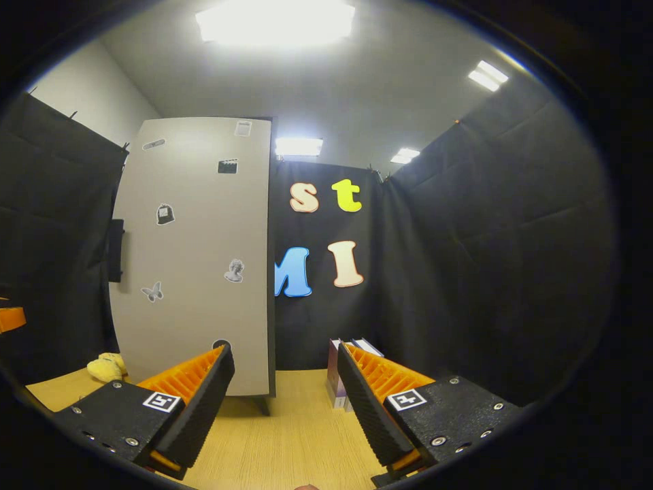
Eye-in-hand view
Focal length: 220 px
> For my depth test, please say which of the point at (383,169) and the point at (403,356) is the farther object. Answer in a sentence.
The point at (383,169) lies farther out.
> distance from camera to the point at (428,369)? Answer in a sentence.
It's about 77.4cm away.
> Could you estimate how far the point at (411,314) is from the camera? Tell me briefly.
102.5cm or so.
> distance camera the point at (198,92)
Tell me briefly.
141.6cm or so.
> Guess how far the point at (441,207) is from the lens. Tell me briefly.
Roughly 95.6cm.
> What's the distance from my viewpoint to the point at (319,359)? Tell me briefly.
105.3cm, roughly.
